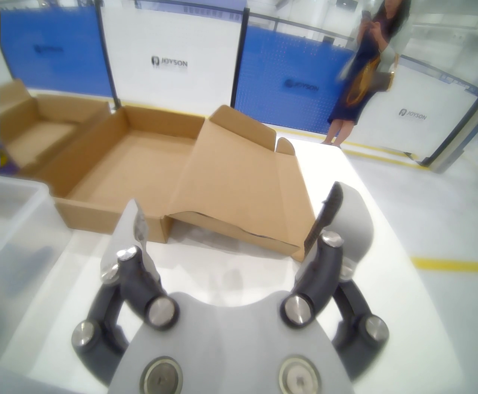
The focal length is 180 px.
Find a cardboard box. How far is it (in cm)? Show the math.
Pixel: (219, 174)
Edges: (57, 155), (306, 189)
Size in pixels = √((306 - 57)² + (189 - 155)²) = 251 px
Real size ≈ 49.2 cm
Distance = focal length · real size / size in pixels = 180 · 49.2 / 251 = 35.3 cm
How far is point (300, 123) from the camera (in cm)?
235.5
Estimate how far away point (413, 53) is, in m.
1.735
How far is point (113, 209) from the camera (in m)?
0.234
